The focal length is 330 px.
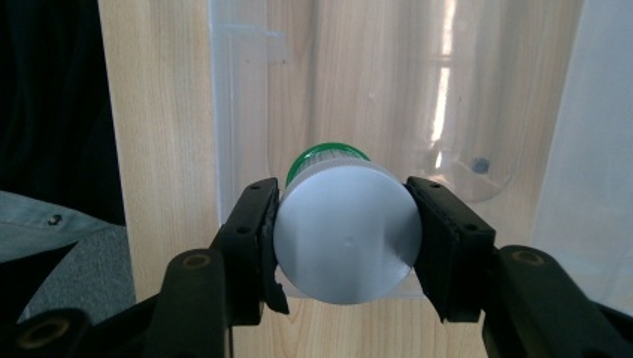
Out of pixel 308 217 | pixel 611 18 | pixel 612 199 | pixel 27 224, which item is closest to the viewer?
pixel 308 217

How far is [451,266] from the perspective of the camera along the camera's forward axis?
72mm

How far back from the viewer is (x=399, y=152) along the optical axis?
0.724 ft

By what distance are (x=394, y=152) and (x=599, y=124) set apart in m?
0.14

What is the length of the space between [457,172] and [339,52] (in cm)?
11.4

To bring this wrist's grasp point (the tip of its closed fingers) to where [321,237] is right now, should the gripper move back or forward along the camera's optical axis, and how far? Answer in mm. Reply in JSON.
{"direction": "back", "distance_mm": 28}

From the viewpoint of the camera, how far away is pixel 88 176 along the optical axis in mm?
283

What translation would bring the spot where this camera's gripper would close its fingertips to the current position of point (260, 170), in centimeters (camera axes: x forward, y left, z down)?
(10.9, 4.6, -1.2)

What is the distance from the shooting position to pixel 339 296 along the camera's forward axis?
0.09 m

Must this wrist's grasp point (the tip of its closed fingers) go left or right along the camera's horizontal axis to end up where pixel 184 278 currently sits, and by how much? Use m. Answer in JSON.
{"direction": "left", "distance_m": 0.034}

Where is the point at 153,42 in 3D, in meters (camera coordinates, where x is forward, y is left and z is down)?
(0.198, 0.100, -0.084)

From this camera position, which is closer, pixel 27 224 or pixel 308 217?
pixel 308 217

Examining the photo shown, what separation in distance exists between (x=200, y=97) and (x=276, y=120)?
5.0cm

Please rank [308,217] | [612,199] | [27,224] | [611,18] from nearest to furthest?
1. [308,217]
2. [611,18]
3. [612,199]
4. [27,224]

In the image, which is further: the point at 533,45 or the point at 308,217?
the point at 533,45

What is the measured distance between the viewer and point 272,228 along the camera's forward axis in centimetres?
8.5

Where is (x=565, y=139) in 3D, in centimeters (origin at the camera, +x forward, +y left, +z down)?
(22.3, -17.2, -2.7)

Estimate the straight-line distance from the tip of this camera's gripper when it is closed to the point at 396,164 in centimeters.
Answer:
12.1

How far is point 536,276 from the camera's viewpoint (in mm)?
61

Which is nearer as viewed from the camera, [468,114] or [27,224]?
[468,114]

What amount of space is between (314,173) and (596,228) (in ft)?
0.88

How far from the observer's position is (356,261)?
0.09 meters

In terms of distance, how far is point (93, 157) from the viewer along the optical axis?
0.904ft

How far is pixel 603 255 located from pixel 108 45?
38.0cm

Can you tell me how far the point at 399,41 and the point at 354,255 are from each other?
16.3cm

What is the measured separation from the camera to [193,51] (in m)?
0.20

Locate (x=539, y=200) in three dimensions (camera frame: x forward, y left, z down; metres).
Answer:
(0.234, -0.163, 0.016)
